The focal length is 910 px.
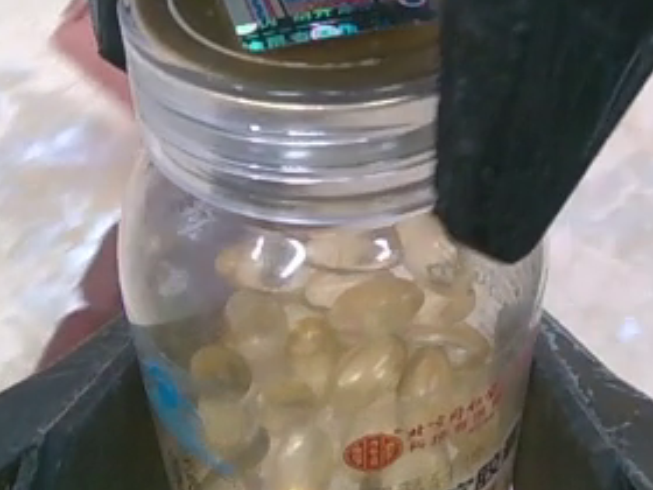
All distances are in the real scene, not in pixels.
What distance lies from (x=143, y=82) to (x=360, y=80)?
0.81 inches

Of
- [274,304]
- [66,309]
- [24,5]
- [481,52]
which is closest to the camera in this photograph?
[481,52]

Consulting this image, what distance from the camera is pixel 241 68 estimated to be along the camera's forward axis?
3.05 inches

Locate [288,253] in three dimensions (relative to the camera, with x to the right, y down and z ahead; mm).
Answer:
(-4, 1, 91)

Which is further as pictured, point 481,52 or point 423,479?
point 423,479

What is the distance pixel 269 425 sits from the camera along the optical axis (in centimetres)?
10.4

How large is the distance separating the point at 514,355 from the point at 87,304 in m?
0.153

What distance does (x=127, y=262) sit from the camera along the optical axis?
4.23 inches

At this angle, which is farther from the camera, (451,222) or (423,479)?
(423,479)

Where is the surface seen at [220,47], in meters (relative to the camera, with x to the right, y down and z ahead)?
(-0.009, -0.017, 0.079)

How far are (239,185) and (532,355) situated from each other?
5.2 centimetres

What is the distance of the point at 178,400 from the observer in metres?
0.110

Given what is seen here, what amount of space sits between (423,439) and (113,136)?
20.9cm

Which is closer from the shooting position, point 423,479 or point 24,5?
point 423,479

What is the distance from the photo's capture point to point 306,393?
0.330 feet

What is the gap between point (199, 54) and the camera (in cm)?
7.9

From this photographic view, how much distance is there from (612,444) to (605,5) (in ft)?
0.137

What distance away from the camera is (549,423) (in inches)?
4.18

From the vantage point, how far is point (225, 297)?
3.84 inches

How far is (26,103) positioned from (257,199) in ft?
0.753

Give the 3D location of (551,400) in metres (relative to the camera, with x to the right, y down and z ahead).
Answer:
(0.026, 0.018, 0.106)

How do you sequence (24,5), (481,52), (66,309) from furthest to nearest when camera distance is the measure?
(24,5)
(66,309)
(481,52)

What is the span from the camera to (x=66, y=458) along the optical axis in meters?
0.092
